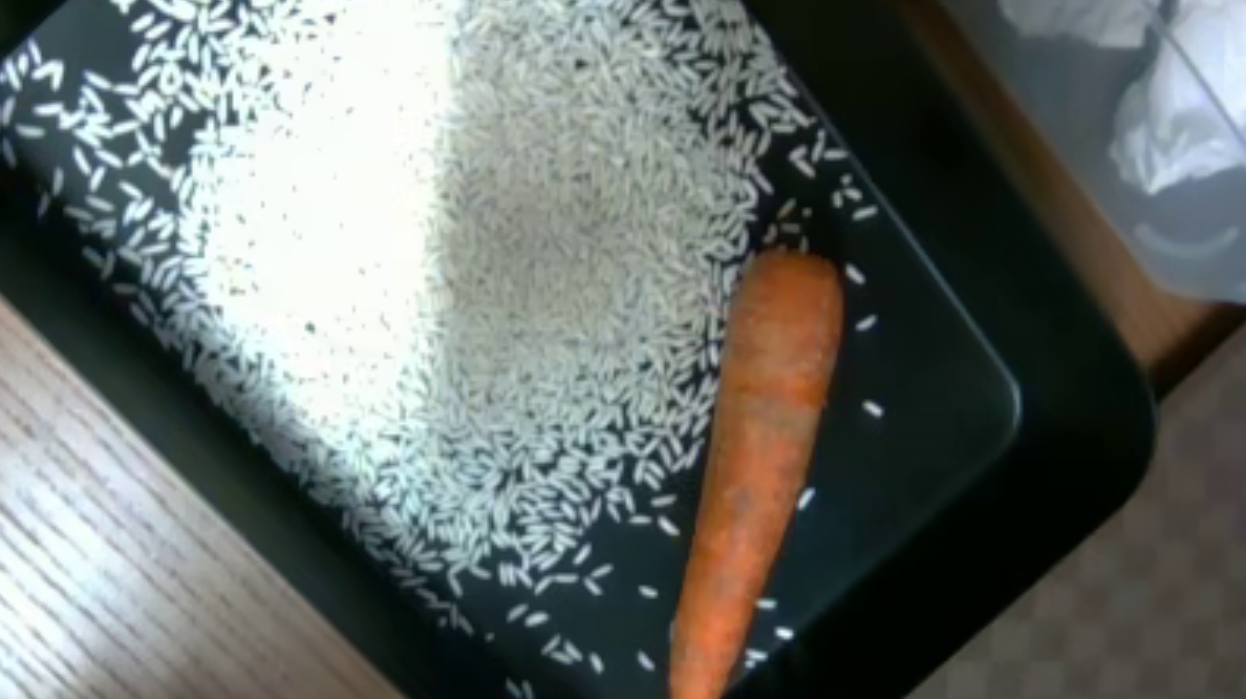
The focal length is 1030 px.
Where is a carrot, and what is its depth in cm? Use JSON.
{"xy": [785, 335], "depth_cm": 24.8}
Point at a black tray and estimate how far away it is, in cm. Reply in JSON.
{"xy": [980, 486], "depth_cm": 29.1}
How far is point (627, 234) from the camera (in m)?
0.264
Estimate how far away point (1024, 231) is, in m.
0.248
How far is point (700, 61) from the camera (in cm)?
25.9
